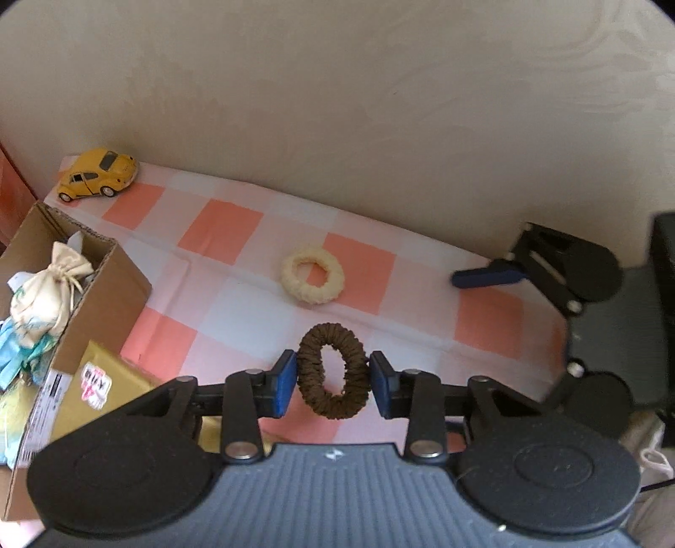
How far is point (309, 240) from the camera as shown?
0.25m

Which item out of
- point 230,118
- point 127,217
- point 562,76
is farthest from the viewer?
point 127,217

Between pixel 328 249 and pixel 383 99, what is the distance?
121mm

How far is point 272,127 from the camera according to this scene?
0.22 m

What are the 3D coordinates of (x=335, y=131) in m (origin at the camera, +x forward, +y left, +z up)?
(0.210, -0.001, 0.110)

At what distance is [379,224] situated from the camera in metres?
0.26

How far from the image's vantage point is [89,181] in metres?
0.25

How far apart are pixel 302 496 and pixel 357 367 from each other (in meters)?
0.11

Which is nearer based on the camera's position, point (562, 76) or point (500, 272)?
point (562, 76)

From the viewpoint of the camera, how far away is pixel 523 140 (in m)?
0.16

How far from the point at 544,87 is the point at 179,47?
0.821ft

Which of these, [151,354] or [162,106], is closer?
[151,354]

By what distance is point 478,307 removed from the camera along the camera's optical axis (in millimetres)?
227

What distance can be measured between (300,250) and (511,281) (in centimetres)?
15.6

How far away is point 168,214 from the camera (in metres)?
0.26

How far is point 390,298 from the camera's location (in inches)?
8.98

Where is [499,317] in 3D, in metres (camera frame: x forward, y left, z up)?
(0.223, -0.130, -0.027)
